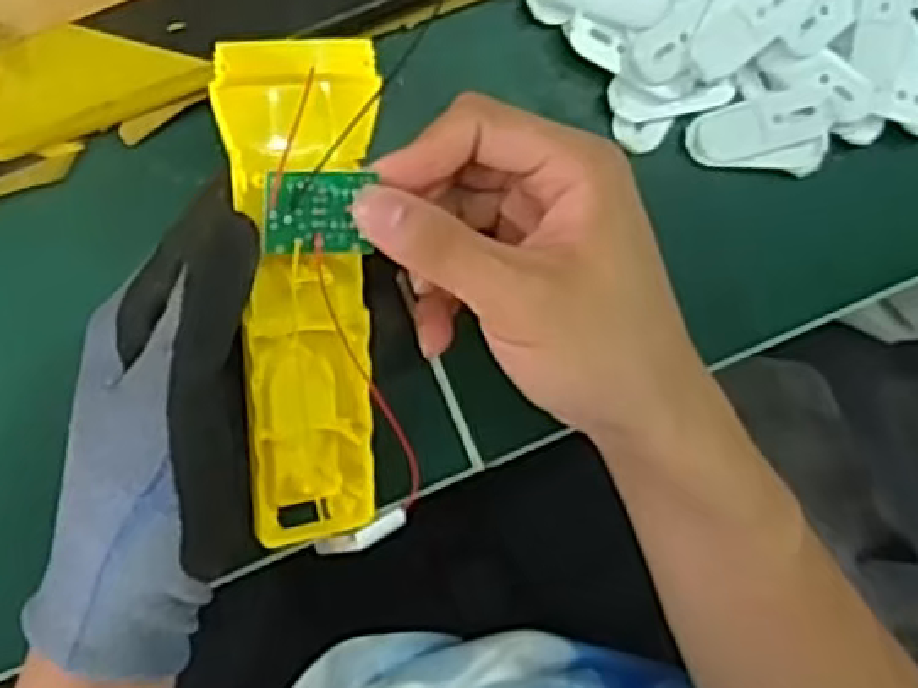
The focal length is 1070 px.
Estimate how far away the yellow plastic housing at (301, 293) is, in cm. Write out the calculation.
Edges: (292, 40), (304, 542)
Physical size ~ 16.2 cm
Size in the image = sqrt((304 - 292)**2 + (542 - 40)**2) = 502 px
Depth = focal length * physical size / size in the image = 1070 * 16.2 / 502 = 34.5 cm
